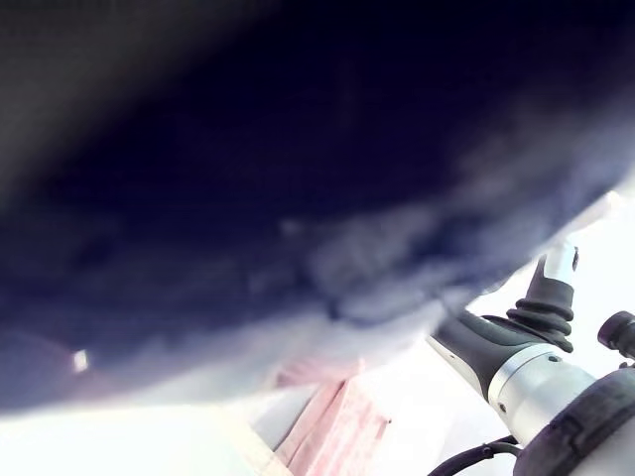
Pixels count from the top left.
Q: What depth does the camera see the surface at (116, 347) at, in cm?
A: 7.8 centimetres
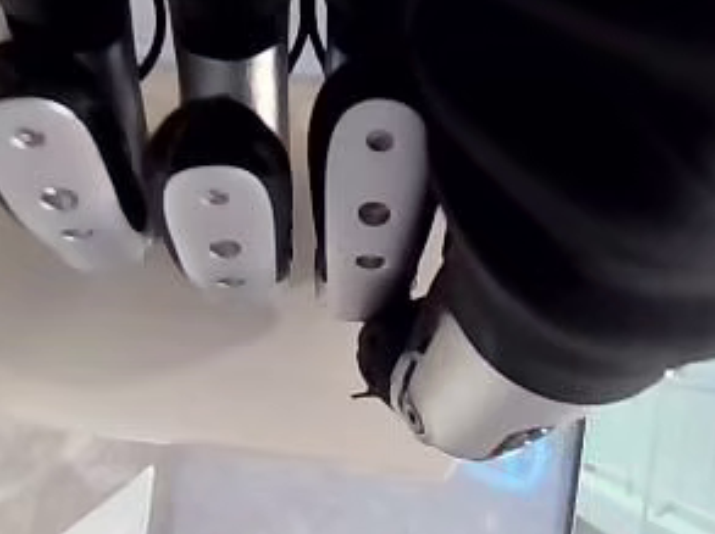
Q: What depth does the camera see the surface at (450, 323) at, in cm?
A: 8.7 centimetres
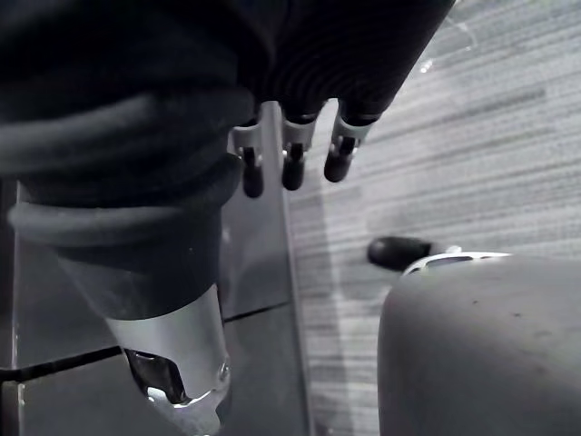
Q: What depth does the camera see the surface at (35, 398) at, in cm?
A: 11.5 centimetres
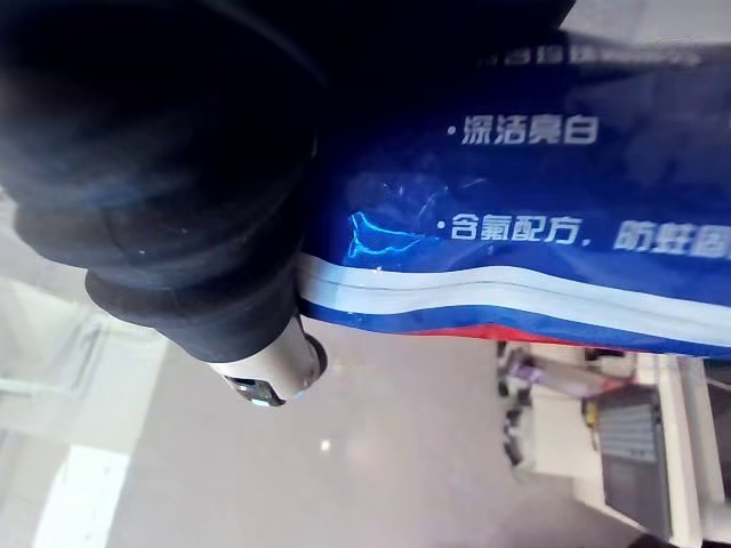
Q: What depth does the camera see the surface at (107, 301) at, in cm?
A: 6.4 centimetres
